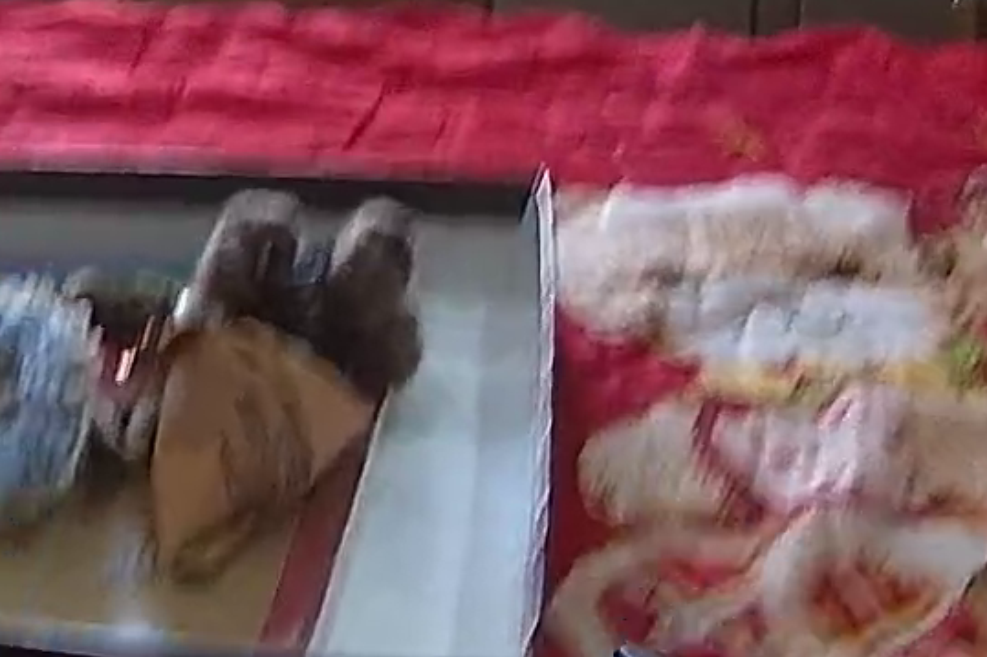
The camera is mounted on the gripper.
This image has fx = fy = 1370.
To fit around the brown paper packet at column 260, row 412, the fingers should spread 1.8 inches.
The camera is separated from the brown paper packet at column 260, row 412 by 10.6 inches.
